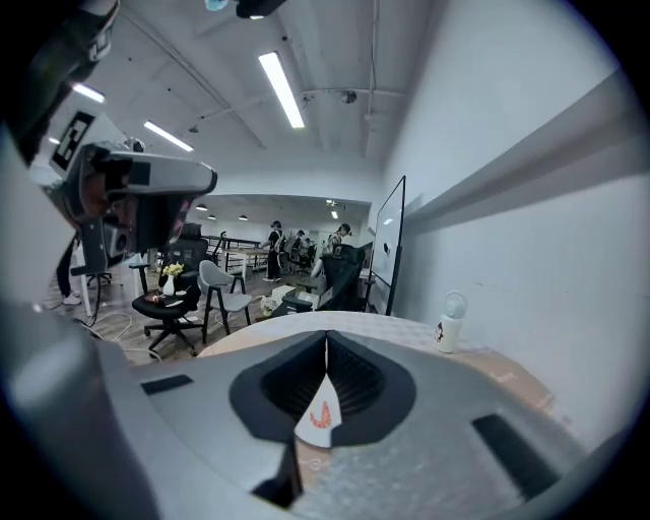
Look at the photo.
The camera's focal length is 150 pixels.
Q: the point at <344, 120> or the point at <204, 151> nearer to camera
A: the point at <344, 120>
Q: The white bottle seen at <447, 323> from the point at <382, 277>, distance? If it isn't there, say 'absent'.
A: approx. 4 feet
